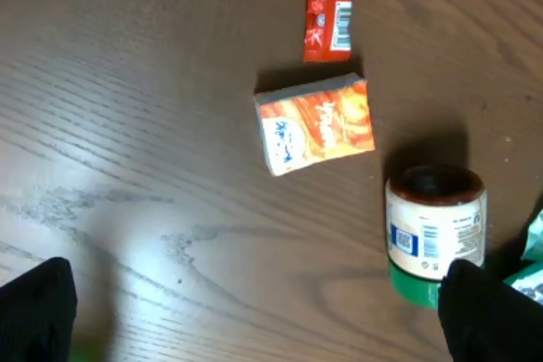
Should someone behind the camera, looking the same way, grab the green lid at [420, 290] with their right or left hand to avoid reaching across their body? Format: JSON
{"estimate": "right"}

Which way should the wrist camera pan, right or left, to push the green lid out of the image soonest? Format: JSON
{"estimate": "left"}

